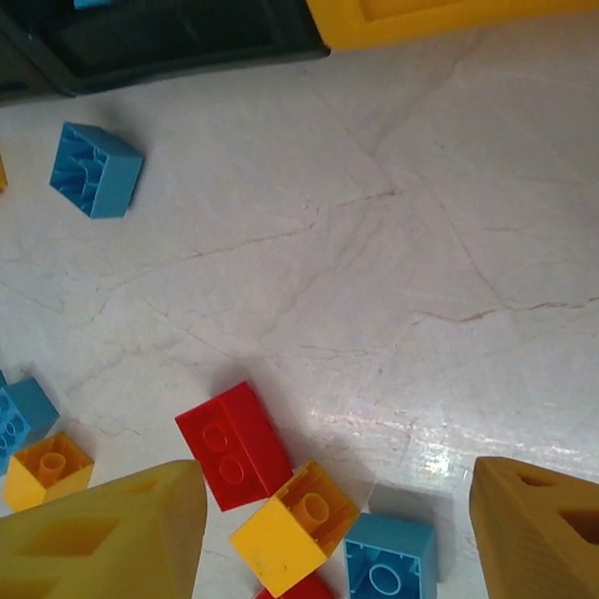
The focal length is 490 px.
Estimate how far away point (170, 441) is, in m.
0.260
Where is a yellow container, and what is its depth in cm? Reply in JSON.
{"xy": [350, 24], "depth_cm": 13.8}
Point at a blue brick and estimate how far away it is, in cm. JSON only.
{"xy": [391, 552], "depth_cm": 18.2}
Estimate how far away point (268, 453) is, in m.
0.214
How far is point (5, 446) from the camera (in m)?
0.291
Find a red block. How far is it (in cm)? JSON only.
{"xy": [230, 436], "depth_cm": 21.1}
